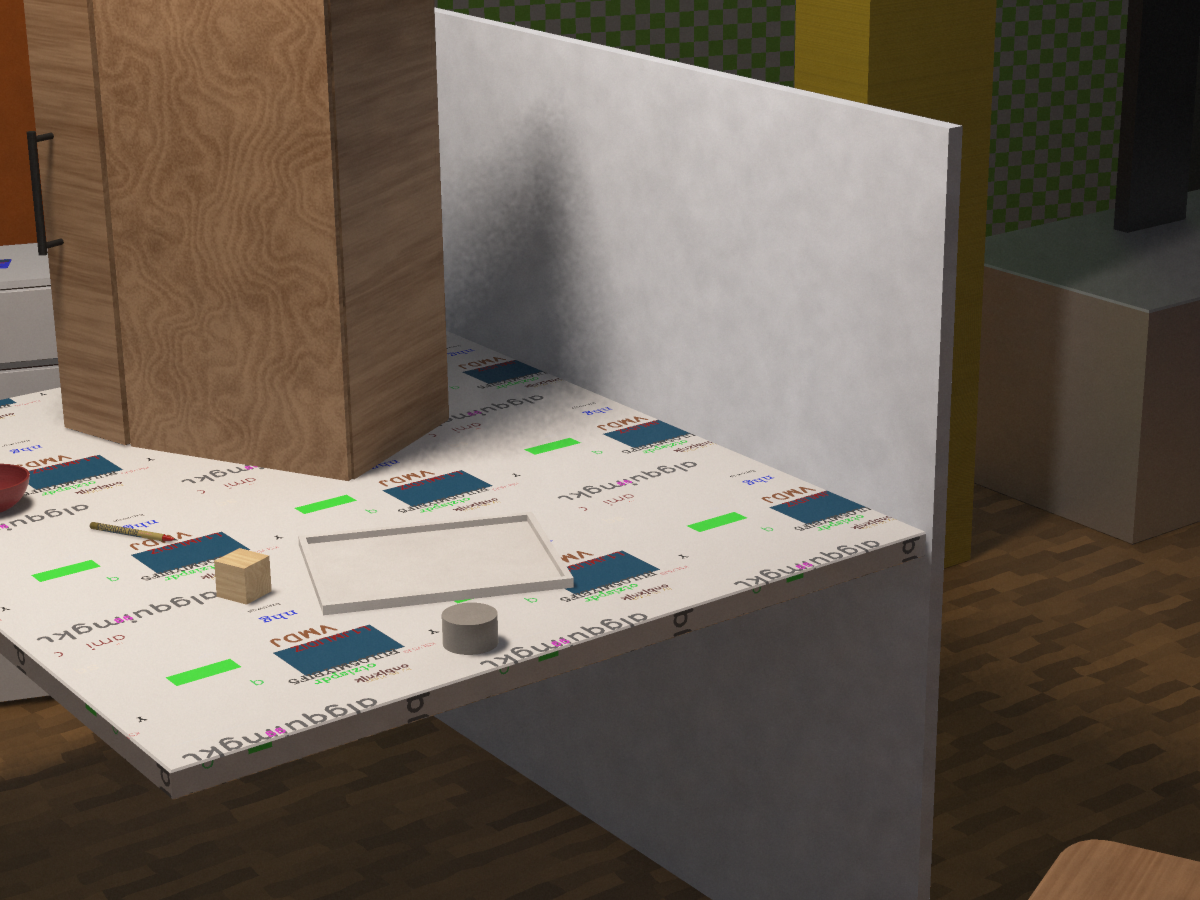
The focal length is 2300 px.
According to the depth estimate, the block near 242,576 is 2.4 m from the camera.
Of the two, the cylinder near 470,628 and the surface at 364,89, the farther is the surface at 364,89.
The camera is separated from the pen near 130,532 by 2.6 m.
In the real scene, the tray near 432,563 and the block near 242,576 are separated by 0.2 m, point to point.
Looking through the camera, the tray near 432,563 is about 2.5 m away.
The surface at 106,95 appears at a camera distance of 2.7 m.
